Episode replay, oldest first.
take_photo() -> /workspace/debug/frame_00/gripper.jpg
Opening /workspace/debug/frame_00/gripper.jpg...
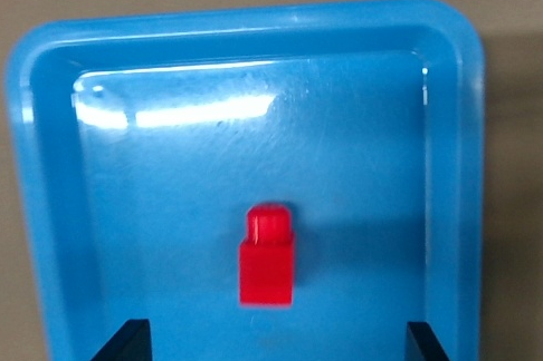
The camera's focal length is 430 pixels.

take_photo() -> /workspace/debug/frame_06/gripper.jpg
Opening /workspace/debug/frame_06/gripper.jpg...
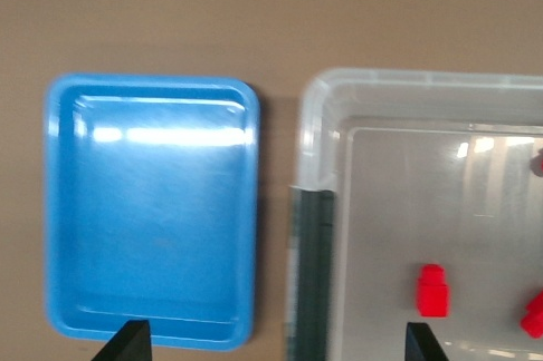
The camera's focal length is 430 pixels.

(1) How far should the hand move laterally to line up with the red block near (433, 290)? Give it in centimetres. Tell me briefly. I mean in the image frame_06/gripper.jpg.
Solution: 15.6 cm right to line up with the red block near (433, 290).
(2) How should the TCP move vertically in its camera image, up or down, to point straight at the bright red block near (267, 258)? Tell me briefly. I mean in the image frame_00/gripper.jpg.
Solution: Up, in the camera frame.
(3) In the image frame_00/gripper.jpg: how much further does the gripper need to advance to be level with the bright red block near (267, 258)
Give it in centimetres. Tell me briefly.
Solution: That'd be 8.4 cm.
